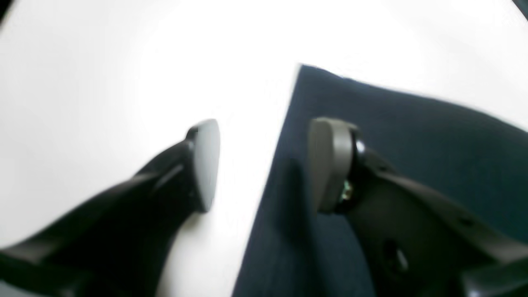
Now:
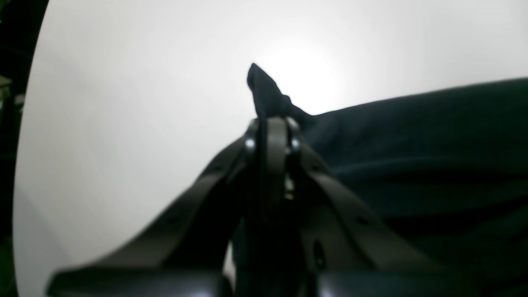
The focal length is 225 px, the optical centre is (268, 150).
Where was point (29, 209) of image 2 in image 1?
out of view
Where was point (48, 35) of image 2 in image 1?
out of view
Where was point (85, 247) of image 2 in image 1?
out of view
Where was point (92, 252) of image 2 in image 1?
out of view
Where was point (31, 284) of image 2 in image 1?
out of view
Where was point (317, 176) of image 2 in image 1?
on the gripper
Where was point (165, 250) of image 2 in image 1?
on the gripper
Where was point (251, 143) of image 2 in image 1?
moved
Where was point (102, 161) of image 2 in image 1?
out of view
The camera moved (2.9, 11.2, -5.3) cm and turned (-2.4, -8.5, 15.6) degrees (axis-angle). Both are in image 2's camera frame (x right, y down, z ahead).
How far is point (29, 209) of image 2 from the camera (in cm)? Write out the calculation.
Match in image 1: out of view, so can't triangulate
Depth ≈ 21.8 cm
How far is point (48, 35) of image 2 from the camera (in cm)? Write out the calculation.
Match in image 1: out of view, so can't triangulate
Depth ≈ 26.5 cm
